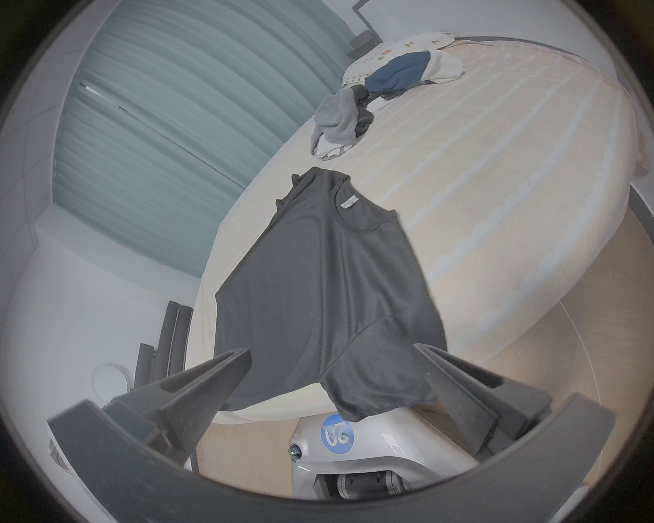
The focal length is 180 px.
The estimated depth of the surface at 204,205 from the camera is 1.585 metres.
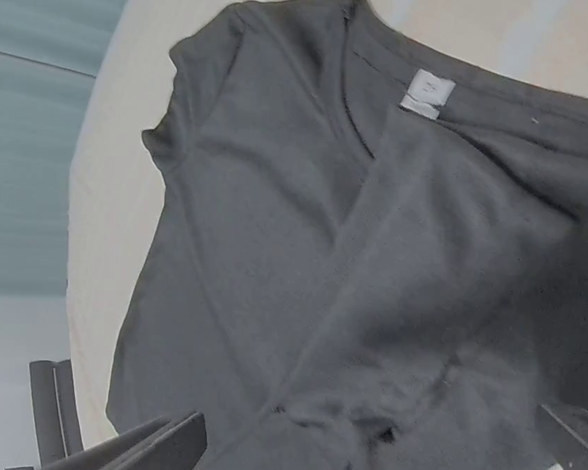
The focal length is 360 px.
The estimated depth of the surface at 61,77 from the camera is 1.391 metres.
